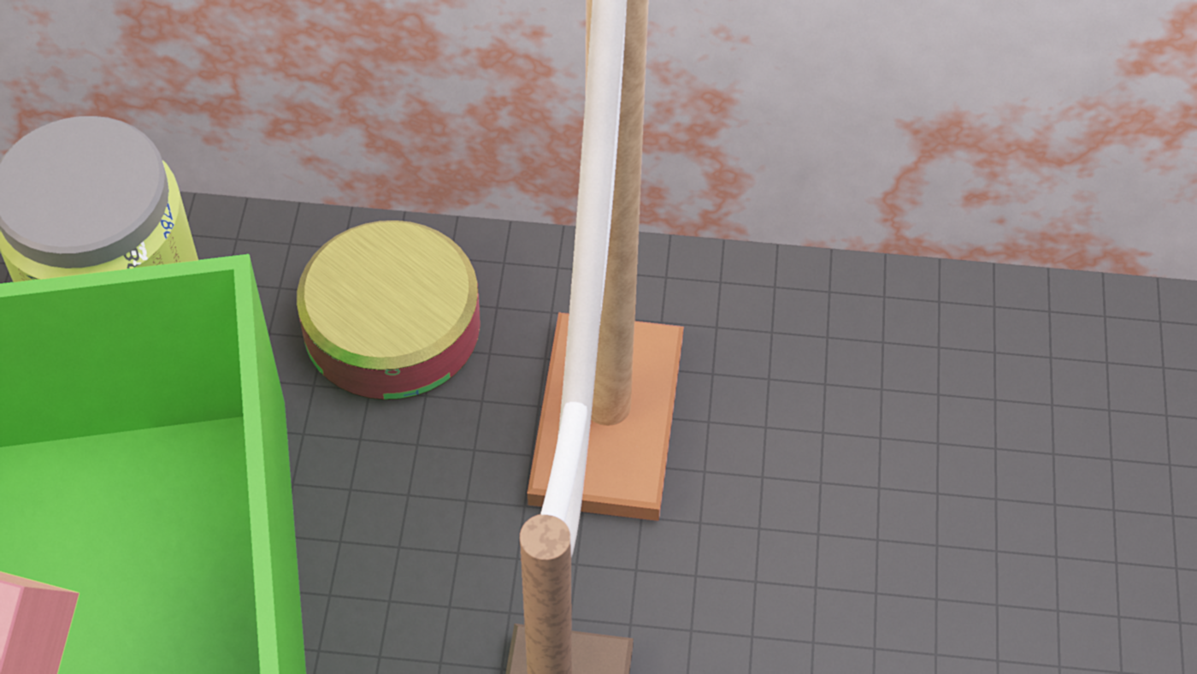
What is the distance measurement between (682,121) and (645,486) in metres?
0.528

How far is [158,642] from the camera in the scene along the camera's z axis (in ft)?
2.815

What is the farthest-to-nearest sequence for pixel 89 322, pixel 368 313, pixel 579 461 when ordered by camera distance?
1. pixel 368 313
2. pixel 89 322
3. pixel 579 461

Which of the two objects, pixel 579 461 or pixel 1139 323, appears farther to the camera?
pixel 1139 323

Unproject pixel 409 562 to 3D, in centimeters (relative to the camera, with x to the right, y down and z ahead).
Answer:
(-8.5, 10.1, 88.4)

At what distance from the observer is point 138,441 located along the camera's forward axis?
35.96 inches

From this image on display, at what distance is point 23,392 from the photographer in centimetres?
87.7

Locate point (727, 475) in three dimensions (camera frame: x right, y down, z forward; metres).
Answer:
(0.060, 0.064, 0.910)

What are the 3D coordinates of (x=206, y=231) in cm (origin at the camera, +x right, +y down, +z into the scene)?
(-19.6, -5.3, 98.4)

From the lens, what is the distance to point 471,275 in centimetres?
93.0

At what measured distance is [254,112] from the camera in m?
1.410

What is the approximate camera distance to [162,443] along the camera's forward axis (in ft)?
2.996

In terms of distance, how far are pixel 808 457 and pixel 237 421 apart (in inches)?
10.52

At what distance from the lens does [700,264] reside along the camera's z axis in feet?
3.199

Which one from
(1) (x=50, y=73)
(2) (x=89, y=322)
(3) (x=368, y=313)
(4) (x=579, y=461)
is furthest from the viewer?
(1) (x=50, y=73)

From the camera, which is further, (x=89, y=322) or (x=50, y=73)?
(x=50, y=73)

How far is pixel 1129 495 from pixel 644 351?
9.19 inches

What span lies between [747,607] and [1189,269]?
70.7 cm

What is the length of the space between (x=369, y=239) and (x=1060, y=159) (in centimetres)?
60.7

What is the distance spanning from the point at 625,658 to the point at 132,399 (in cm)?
25.4

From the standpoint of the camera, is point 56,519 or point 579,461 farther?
point 56,519

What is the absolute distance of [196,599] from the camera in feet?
2.853

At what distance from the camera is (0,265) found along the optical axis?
3.187ft
